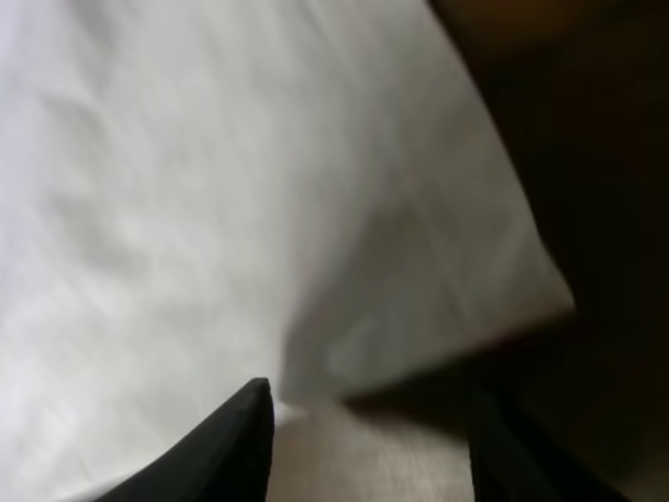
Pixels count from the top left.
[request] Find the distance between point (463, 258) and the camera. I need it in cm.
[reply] ~9.2 centimetres
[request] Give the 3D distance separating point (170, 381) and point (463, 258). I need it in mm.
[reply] ~84 millimetres
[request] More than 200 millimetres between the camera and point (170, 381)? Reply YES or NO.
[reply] NO
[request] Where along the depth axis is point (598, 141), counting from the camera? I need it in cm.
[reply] ~8.1 centimetres
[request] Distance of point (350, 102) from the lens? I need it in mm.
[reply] ~98 millimetres
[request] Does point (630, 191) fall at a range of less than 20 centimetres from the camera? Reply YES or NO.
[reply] YES
